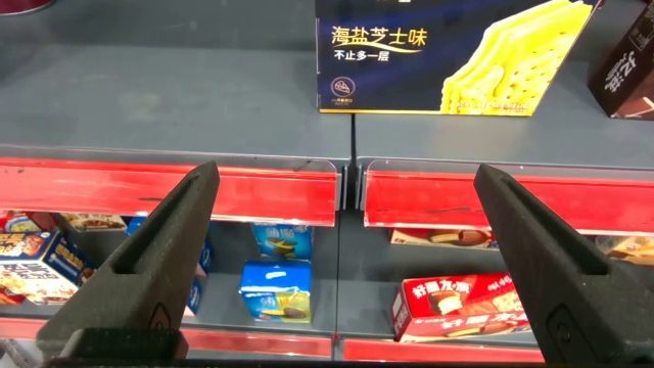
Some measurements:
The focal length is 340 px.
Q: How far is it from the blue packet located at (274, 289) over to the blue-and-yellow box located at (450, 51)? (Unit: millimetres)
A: 366 mm
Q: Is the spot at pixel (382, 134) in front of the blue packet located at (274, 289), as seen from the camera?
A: yes
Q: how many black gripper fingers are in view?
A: There are two gripper fingers.
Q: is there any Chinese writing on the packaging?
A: Yes, several packages have Chinese characters on them.
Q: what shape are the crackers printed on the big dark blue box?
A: Roughly square with wavy edges
